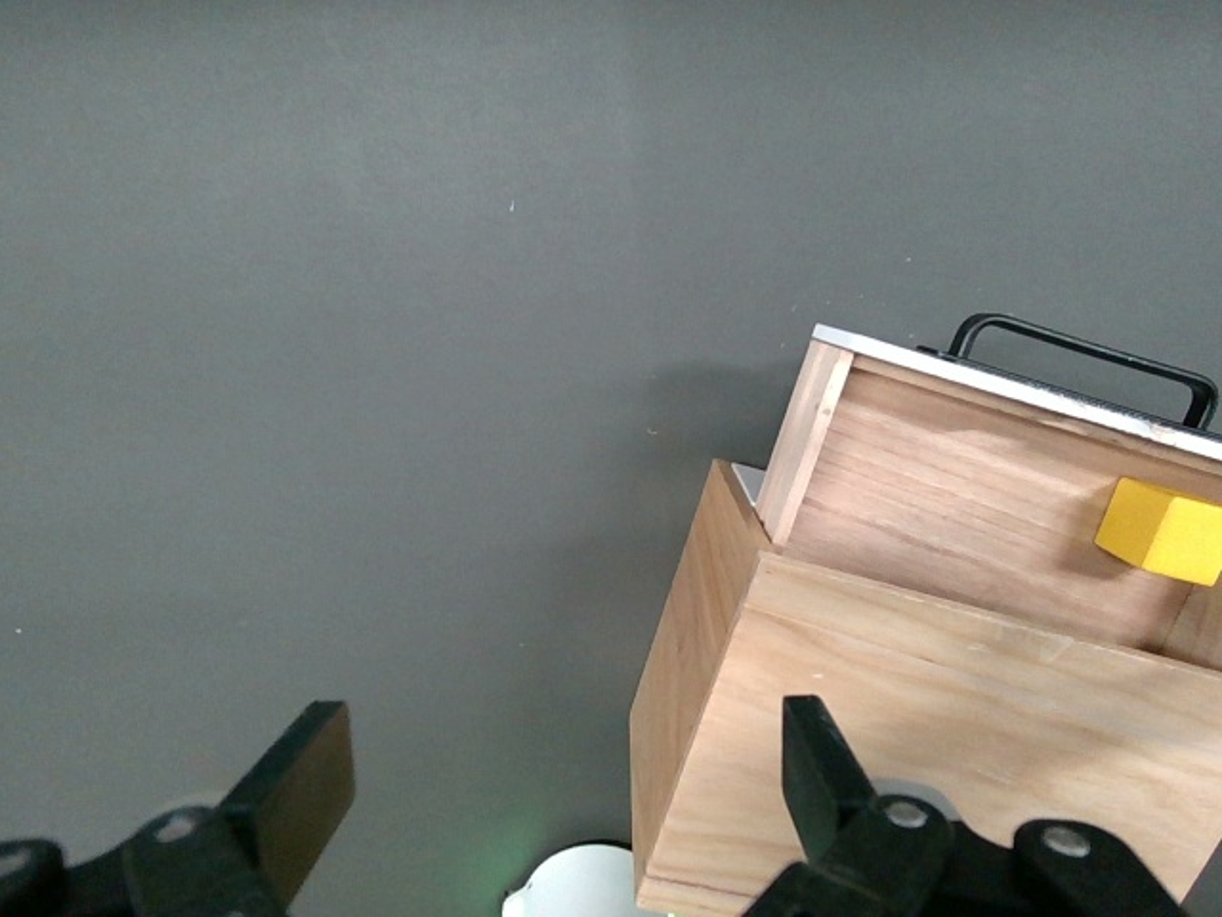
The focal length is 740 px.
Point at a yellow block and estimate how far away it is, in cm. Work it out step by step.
Pixel: (1159, 530)
Edge pixels: (1153, 570), (1177, 491)
Size in pixels = sqrt((1177 - 1153)^2 + (570 - 491)^2) = 83 px
Actual size ≈ 5.0 cm
Distance from the camera = focal length * actual size / size in pixels = 740 * 5.0 / 83 = 44.6 cm
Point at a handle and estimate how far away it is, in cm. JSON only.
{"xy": [1045, 335], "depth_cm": 43.7}
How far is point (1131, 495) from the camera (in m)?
0.47
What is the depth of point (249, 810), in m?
0.11
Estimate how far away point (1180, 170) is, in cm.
54.9
